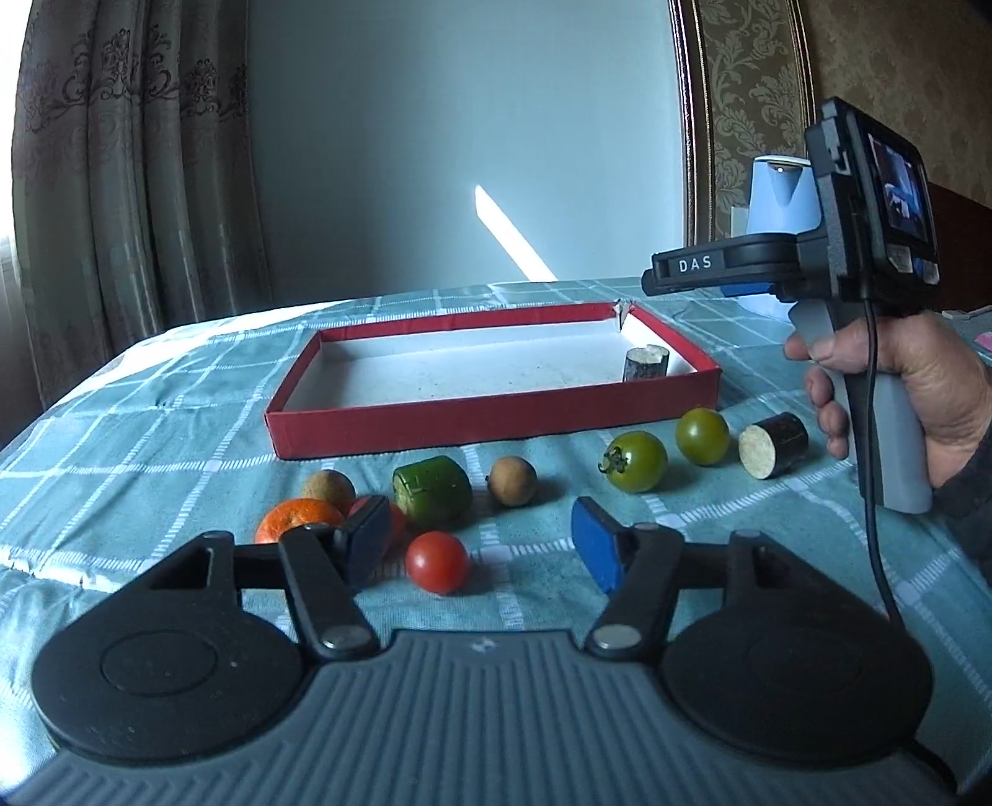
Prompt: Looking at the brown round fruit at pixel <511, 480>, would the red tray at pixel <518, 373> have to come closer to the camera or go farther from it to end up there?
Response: closer

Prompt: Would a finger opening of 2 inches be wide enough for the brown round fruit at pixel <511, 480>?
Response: yes

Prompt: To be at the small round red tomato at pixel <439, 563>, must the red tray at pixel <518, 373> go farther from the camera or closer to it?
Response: closer

